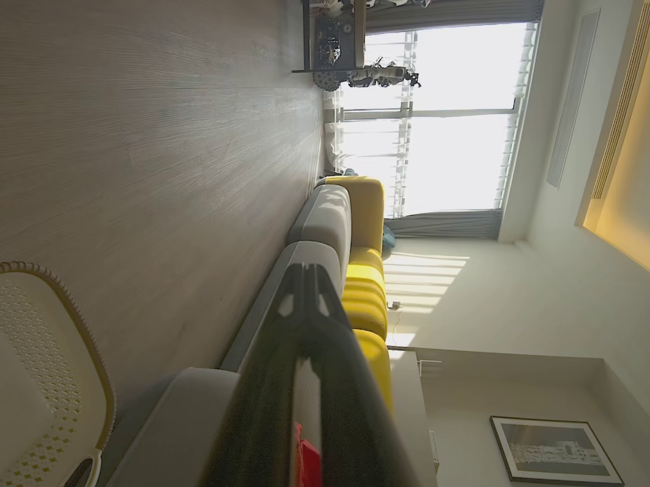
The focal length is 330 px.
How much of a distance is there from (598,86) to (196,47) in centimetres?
362.7

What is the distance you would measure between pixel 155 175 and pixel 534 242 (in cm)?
434.7

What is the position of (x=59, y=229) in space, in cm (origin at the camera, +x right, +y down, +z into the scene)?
(-43.6, -2.2, 51.8)

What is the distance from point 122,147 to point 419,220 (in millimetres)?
3967

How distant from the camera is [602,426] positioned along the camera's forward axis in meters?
2.227

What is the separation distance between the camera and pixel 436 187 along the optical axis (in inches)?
163.33

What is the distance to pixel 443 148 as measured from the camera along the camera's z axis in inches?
155.80

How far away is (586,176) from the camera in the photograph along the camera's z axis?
314.4 centimetres

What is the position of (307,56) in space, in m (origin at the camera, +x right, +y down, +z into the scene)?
(-0.124, -1.270, 2.185)

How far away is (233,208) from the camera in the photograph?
4.108 ft

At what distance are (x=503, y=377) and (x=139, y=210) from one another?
275.5 cm

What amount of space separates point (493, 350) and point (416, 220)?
211.4cm

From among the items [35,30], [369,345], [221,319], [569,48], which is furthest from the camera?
[569,48]

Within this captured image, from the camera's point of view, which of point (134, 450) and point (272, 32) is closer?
point (134, 450)

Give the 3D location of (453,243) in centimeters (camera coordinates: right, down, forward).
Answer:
(159.6, -0.6, 417.6)

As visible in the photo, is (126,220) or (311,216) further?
(311,216)

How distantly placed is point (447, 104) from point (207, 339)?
3751mm

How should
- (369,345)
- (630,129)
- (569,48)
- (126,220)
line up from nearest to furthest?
(126,220)
(369,345)
(630,129)
(569,48)

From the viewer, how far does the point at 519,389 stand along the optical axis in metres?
2.501

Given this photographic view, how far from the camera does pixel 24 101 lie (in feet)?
1.477

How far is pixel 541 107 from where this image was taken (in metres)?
3.541

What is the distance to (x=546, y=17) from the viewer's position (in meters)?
3.187

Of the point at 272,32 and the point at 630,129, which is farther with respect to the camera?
the point at 630,129
